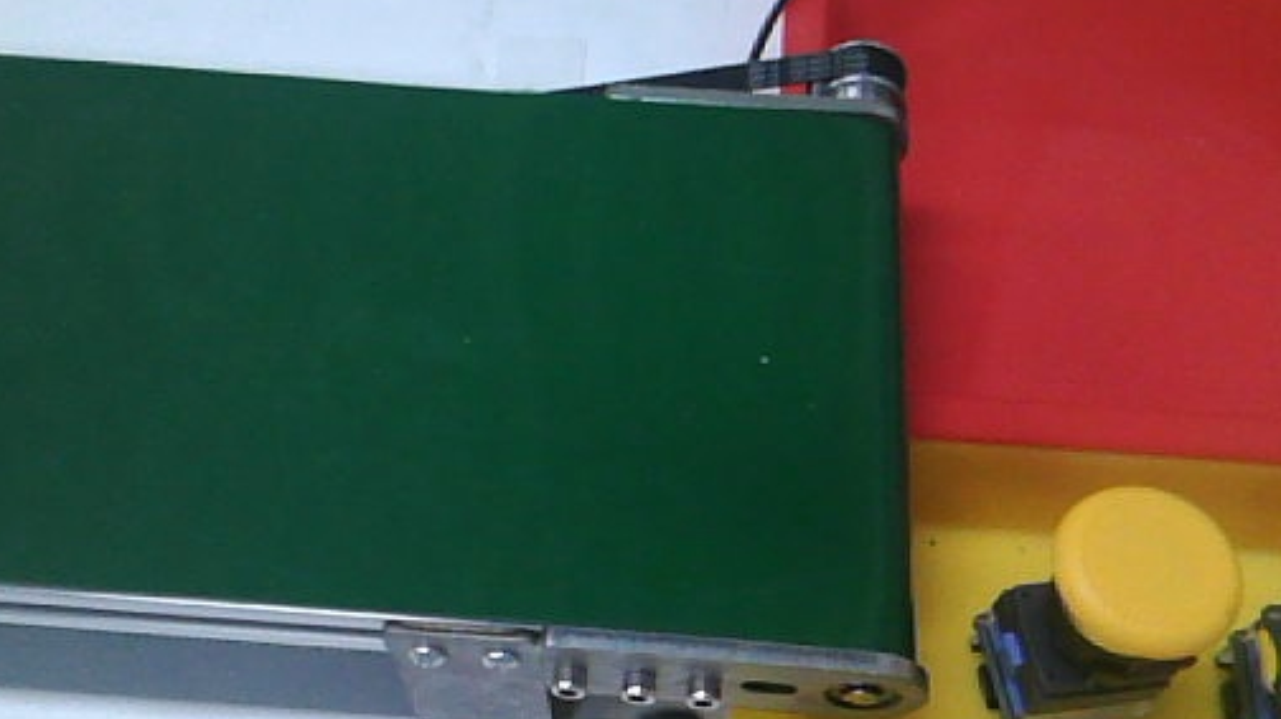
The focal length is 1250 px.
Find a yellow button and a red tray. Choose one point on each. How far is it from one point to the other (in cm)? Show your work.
Yellow button: at (1147, 570), depth ≈ 25.8 cm
Red tray: at (1175, 227), depth ≈ 39.9 cm
Difference in the image plane ≈ 11.8 cm
Depth difference = 39.9 - 25.8 = 14.1 cm
Total distance = √(difference in the image plane² + depth difference²) = √(11.8² + 14.1²) = 18.4 cm
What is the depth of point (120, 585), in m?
0.263
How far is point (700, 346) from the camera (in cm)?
29.5
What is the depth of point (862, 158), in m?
0.322
